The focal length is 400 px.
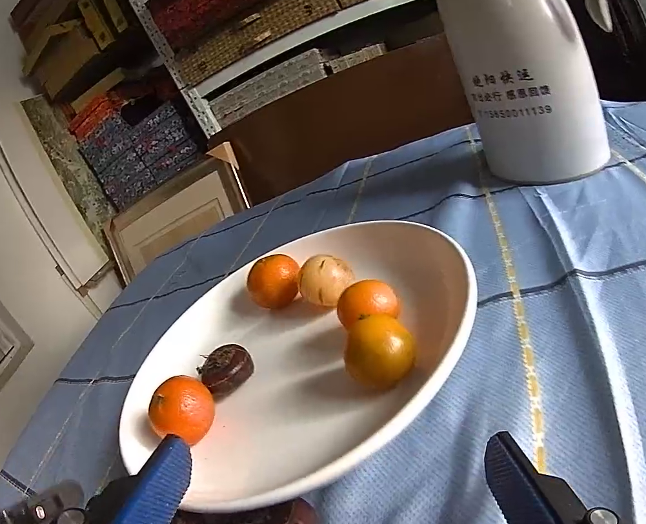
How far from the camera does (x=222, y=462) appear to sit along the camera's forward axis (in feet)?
0.668

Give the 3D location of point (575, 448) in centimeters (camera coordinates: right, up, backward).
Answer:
(10.8, -7.5, -13.0)

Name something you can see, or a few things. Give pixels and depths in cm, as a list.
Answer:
- pale round fruit (326, 280): 28.2 cm
- orange (182, 408): 21.7 cm
- dark passion fruit (228, 368): 25.0 cm
- white thermos jug (521, 51): 28.0 cm
- white plate (315, 429): 19.9 cm

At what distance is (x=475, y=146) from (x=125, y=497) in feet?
1.703

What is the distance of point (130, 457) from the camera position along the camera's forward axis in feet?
0.654

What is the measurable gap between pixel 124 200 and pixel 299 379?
156.4 cm

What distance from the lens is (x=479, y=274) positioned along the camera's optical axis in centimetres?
26.3

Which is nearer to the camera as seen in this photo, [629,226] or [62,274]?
[629,226]

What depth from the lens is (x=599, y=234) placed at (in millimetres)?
237

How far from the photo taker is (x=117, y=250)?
56.64 inches

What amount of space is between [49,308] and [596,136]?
156.3cm

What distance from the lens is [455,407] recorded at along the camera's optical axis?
18.1 centimetres

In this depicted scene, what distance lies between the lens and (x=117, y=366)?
16.42 inches

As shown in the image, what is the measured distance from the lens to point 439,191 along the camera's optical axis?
1.341ft

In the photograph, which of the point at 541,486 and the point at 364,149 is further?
the point at 364,149

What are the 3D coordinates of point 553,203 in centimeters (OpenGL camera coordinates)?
(19.6, 5.8, -30.0)

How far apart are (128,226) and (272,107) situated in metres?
0.704

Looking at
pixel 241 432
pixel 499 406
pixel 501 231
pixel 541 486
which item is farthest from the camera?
pixel 501 231
